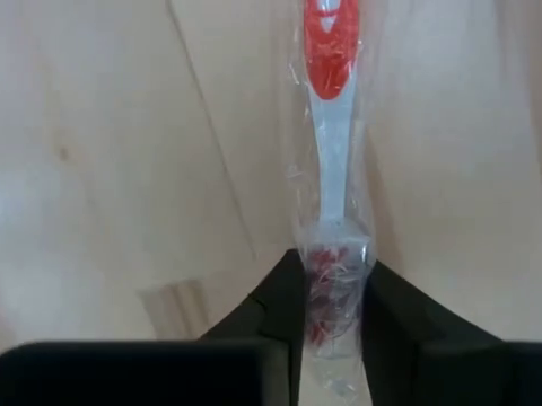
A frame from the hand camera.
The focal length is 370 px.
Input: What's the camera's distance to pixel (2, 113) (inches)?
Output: 5 in
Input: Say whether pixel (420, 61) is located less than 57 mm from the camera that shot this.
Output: no
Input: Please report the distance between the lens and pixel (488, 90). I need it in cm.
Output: 9 cm
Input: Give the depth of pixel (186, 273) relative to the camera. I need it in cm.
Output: 12 cm
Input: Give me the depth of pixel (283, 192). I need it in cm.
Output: 11 cm
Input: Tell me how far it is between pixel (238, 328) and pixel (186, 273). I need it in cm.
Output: 6 cm
